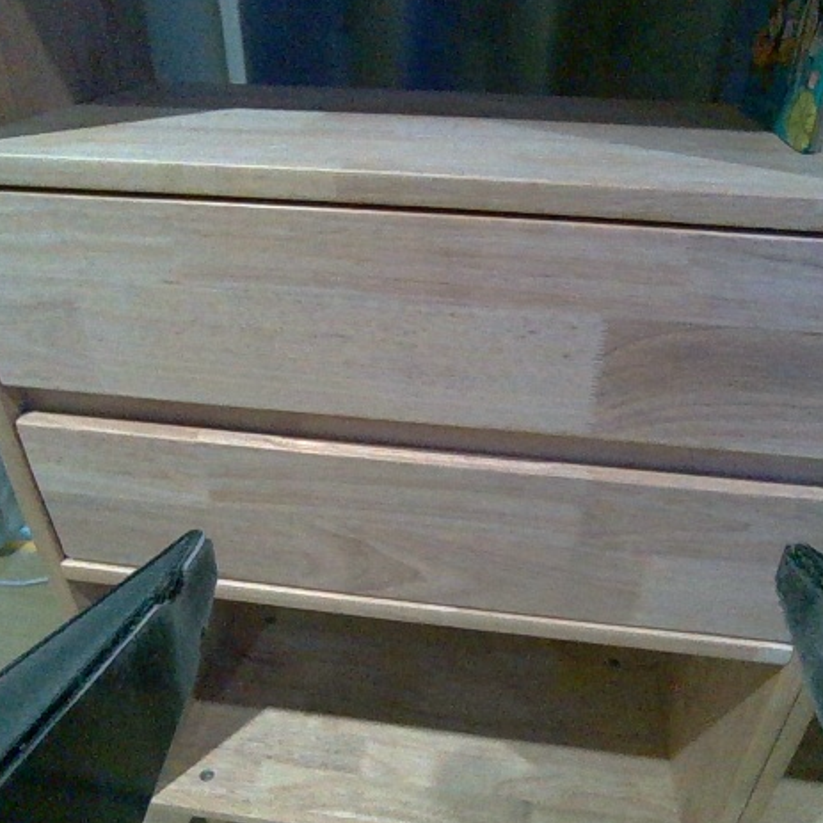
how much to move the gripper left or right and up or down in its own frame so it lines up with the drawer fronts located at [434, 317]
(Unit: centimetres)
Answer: left by 0.7 centimetres, then down by 8.2 centimetres
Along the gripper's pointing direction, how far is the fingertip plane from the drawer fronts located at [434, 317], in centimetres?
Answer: 29.5 centimetres
